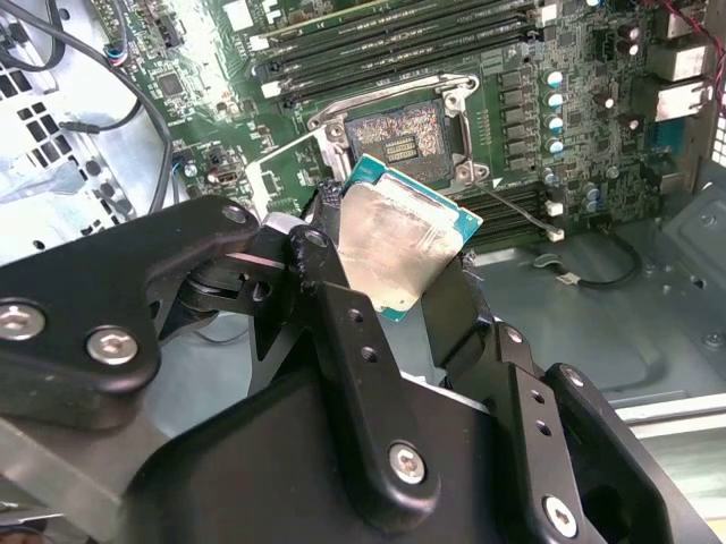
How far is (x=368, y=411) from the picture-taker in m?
0.07

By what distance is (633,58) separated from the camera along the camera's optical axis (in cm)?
24.7

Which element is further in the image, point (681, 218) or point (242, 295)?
point (681, 218)

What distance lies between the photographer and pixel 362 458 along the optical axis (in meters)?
0.06

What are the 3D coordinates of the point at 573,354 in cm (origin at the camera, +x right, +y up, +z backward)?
(11.4, -4.5, -24.1)

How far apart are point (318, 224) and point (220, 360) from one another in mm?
210

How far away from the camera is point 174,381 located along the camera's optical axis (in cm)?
30.2

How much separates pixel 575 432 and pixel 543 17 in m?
0.21

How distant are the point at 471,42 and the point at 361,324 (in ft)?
0.71

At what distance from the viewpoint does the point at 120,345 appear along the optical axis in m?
0.06

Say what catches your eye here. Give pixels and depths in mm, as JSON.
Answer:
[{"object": "cpu", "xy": [397, 251], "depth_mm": 147}]

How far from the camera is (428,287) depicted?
155 millimetres

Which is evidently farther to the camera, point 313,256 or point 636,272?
point 636,272

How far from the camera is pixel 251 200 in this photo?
0.30 m

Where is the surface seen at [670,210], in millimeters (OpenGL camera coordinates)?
(192, 37, -276)

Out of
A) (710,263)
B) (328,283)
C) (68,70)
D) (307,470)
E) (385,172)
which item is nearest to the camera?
(307,470)

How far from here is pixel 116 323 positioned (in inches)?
2.55

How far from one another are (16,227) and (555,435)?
25.5 centimetres
